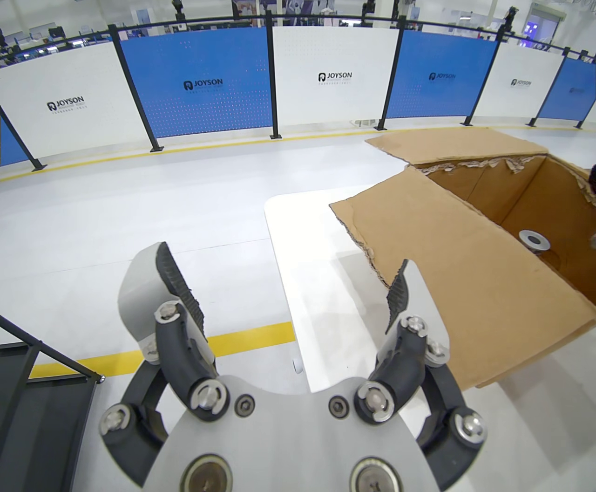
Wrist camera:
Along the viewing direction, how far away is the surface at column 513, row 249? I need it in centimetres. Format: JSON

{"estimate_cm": 17.7}

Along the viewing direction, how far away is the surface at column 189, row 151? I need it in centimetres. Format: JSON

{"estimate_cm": 248.4}

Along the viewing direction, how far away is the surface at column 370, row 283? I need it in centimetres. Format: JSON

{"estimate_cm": 35.0}

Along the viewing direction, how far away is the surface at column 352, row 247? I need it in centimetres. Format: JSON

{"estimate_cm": 40.5}

